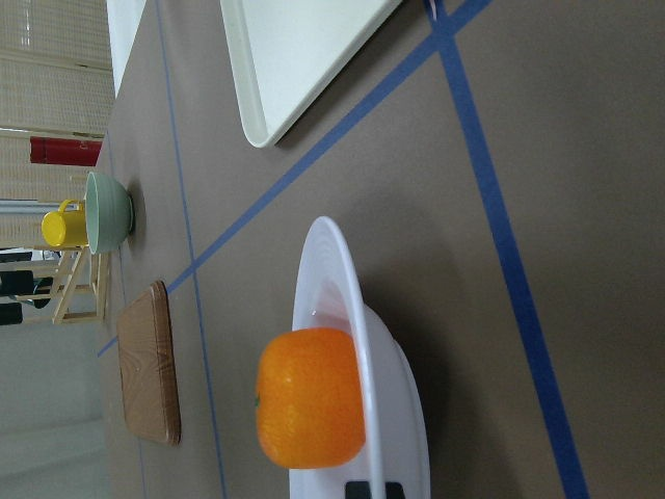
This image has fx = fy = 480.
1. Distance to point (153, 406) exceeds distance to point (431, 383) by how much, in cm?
~42.3 centimetres
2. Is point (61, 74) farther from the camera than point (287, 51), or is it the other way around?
point (61, 74)
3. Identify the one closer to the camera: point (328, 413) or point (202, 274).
point (328, 413)
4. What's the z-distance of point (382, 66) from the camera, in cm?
~26.0 centimetres
